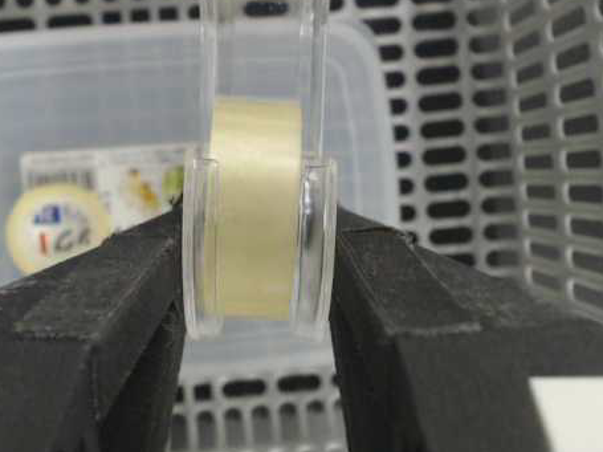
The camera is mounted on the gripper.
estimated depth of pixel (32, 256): 0.356 meters.
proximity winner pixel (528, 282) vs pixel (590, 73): Pixel (590, 73).
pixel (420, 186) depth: 0.454 meters.
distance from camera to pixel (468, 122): 0.453 meters.
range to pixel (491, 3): 0.441 meters.
